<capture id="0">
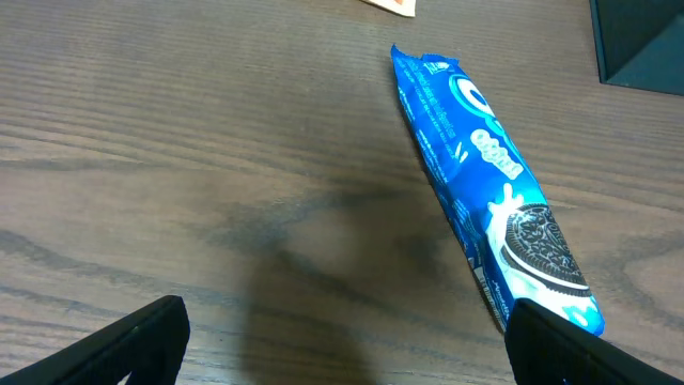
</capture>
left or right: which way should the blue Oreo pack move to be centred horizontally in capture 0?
Left.
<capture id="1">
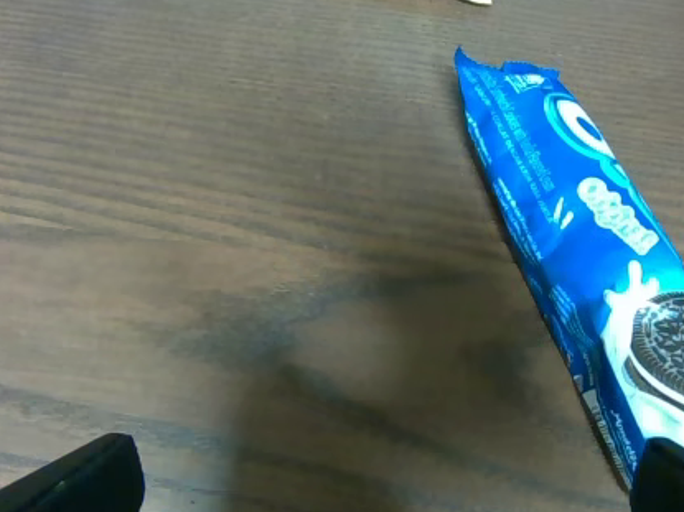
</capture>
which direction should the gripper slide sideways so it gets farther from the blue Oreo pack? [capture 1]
Left.
